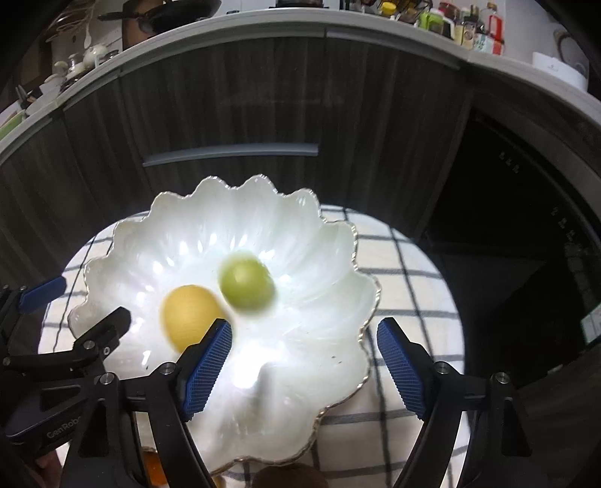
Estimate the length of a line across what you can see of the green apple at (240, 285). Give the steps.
Real size ~ 4.7 cm
Opposite edges: (222, 295), (269, 272)
Size in pixels = sqrt((269 - 222)**2 + (295 - 272)**2) = 52 px
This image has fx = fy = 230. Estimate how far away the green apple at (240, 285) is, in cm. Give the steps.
Depth = focal length * real size / size in pixels = 230 * 4.7 / 52 = 20.8 cm
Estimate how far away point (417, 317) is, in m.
0.221
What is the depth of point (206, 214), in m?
0.259
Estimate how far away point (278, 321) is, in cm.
21.3
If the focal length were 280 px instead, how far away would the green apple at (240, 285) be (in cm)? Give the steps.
Depth = focal length * real size / size in pixels = 280 * 4.7 / 52 = 25.3 cm
